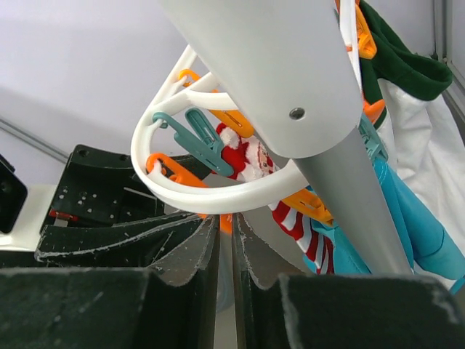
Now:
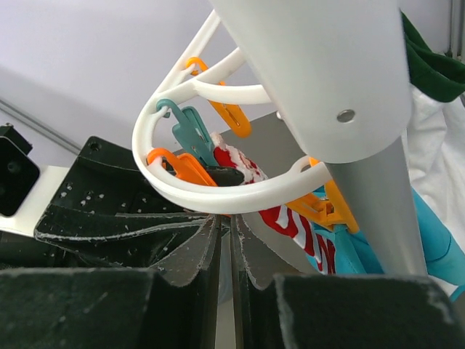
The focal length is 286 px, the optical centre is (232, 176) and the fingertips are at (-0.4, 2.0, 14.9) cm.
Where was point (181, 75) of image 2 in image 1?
[174, 86]
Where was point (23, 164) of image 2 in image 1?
[12, 183]
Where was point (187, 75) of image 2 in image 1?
[180, 86]
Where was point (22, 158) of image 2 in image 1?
[11, 178]
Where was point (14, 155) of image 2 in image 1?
[5, 176]
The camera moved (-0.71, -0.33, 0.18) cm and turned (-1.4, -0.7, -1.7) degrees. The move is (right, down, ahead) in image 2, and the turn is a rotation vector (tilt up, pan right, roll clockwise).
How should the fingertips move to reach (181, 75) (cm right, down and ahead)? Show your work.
In image 1: (174, 86)
Lens distortion: small
Corrected for the turn = (174, 86) rotated by (1.4, 0.7, 1.7) degrees = (180, 77)
Shift in y = 77 − 75 = 2 px, too small to triangulate
Depth ≈ 20.1 cm
Right of the camera = (x − centre x) × depth ÷ focal length = (181 − 232) × 20.1 ÷ 286 = -3.6 cm
Down from the camera = (y − centre y) × depth ÷ focal length = (75 − 176) × 20.1 ÷ 286 = -7.1 cm
From the fingertips = (right, down, depth) − fingertips = (-3.6, -7.1, 20.1) − (-0.4, 2.0, 14.9) = (-3.2, -9.1, 5.2) cm
Between the fingers? no
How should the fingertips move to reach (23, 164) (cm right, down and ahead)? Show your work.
In image 1: (12, 183)
Lens distortion: small
Corrected for the turn = (12, 183) rotated by (1.4, 0.7, 1.7) degrees = (18, 170)
Shift in y = 170 − 164 = 6 px, too small to triangulate
Depth ≈ 19.6 cm
Right of the camera ≈ -14.6 cm
Down from the camera ≈ -0.9 cm
From the fingertips = (right, down, depth) − fingertips = (-14.6, -0.9, 19.6) − (-0.4, 2.0, 14.9) = (-14.2, -2.9, 4.7) cm
Between the fingers? no
